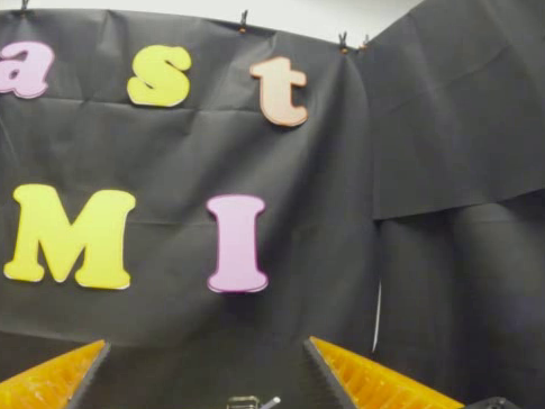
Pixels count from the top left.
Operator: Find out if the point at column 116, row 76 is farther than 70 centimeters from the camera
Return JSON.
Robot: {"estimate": true}
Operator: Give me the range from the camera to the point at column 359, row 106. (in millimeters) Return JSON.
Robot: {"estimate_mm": 1212}
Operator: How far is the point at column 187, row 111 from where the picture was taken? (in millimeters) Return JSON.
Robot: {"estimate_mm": 1045}
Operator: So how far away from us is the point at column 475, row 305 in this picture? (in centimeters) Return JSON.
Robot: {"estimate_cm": 70.9}
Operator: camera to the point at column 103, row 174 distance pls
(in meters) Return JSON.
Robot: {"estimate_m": 0.930}
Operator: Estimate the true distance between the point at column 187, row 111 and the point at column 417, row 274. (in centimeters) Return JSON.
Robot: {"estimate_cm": 85.4}
